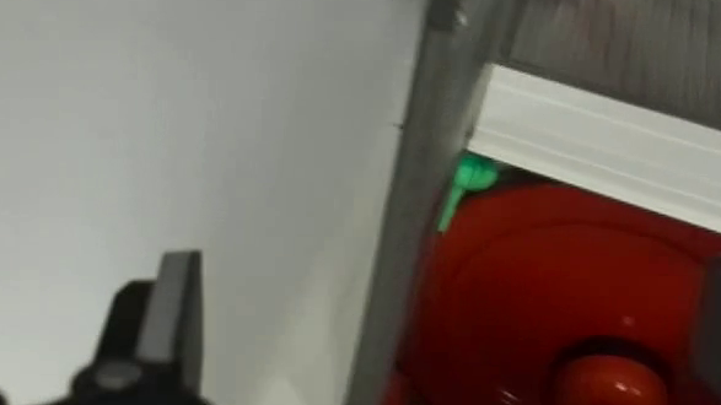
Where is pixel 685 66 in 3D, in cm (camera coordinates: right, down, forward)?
(19.3, -8.1, 55.8)

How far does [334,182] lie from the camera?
867mm

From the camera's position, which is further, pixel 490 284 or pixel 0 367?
pixel 0 367

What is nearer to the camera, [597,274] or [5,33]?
[597,274]

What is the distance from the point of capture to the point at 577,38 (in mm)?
568

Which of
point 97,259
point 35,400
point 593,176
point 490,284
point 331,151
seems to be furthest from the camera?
point 331,151

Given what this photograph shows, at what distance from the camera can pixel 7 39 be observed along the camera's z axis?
0.936 metres

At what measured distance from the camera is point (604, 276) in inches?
21.13

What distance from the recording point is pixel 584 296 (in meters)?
0.550

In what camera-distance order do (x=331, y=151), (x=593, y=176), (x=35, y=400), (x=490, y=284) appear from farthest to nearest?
(x=331, y=151)
(x=35, y=400)
(x=490, y=284)
(x=593, y=176)

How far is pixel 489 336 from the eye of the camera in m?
0.591

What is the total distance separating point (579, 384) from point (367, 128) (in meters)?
0.422

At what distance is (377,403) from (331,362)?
0.119 meters

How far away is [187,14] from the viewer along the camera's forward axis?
1.023 meters

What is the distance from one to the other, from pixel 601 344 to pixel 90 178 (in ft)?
1.566

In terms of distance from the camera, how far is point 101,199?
797mm

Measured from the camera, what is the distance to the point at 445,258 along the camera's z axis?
550 mm

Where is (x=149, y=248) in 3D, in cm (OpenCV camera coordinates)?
(-18.3, 4.0, 76.6)

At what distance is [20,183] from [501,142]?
0.489 metres

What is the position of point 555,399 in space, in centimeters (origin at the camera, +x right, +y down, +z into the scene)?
(12.3, 12.6, 59.1)

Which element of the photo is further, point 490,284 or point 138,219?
point 138,219

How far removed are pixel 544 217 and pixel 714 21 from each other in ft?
0.626

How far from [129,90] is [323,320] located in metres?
0.339
